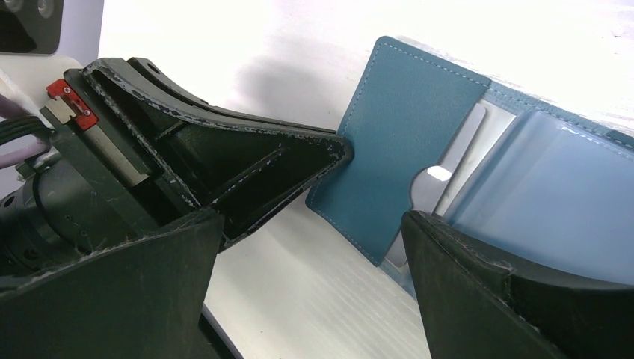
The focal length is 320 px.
Q1. How much further away from here is the surface at (366, 257) than the surface at (519, 206)?
A1. 4.9 centimeters

Q2. How much further away from here is the grey credit card at (432, 179) than the surface at (96, 315)?
A2. 8.7 centimeters

Q3. How far is the surface at (519, 206) to the grey credit card at (432, 179)?
A3. 3.7 centimeters

Q4. How far is the surface at (24, 60) from where the picture was taken?
A4. 12.8 centimeters

